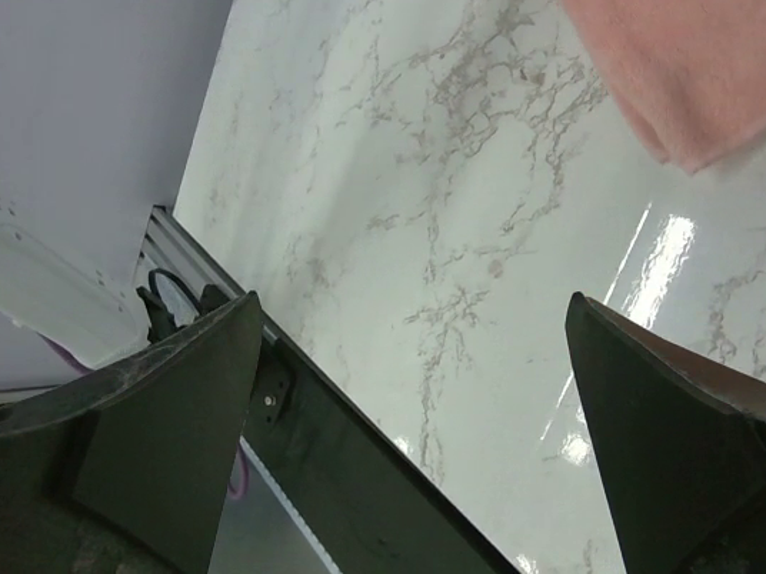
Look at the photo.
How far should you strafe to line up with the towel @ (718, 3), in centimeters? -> Right 17.1 centimeters
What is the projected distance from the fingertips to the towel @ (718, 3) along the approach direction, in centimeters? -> 21.7 centimeters
